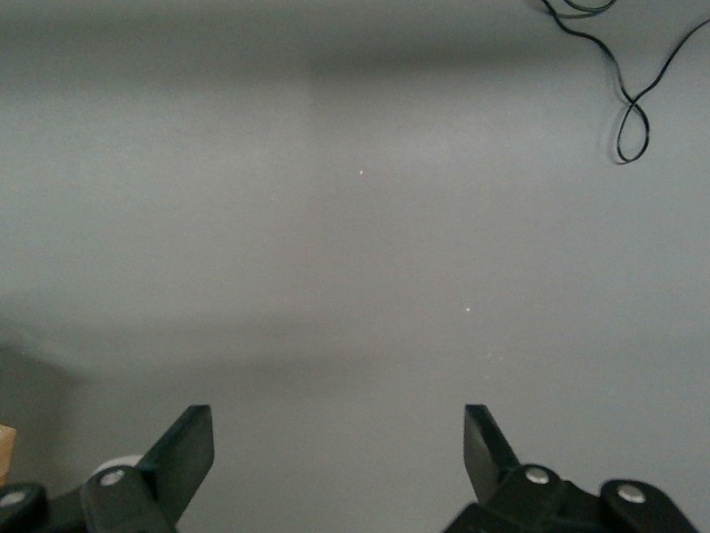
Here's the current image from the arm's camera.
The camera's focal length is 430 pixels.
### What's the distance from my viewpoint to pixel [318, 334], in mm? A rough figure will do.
603

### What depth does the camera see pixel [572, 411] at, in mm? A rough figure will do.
609

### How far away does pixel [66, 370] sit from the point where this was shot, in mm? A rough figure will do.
627

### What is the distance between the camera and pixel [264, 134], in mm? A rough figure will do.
559

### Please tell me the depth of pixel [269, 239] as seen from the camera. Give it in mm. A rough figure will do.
582

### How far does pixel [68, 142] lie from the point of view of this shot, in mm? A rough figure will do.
570

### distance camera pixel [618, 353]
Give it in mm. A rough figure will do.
592

